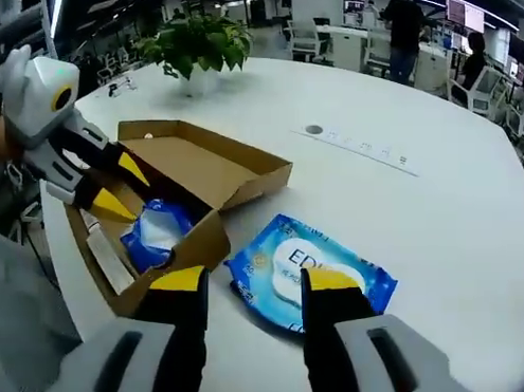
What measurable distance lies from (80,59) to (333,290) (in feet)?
22.149

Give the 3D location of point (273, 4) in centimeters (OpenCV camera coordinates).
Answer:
(35.8, -475.5, 404.1)

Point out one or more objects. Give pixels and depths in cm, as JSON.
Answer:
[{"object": "wipes packet", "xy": [311, 261], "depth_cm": 23.6}, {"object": "people", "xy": [405, 22], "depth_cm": 146.4}]

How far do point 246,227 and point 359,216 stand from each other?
16.7 centimetres

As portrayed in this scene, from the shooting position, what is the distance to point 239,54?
591 mm

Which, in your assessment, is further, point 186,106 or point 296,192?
point 186,106

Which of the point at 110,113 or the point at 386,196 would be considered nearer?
the point at 386,196

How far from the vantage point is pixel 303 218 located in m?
0.320

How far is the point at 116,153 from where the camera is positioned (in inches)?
7.99

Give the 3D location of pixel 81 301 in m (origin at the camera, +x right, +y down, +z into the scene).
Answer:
(-0.263, 0.170, 0.224)

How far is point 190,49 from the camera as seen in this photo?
1.760 ft

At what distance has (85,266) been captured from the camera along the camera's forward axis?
0.876ft

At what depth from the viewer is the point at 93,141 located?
180mm

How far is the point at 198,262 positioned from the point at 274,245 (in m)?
0.089

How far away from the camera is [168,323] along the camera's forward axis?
63 mm

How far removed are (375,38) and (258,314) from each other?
3243 mm

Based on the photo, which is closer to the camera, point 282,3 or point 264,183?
point 264,183

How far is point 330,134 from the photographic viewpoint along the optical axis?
18.35 inches
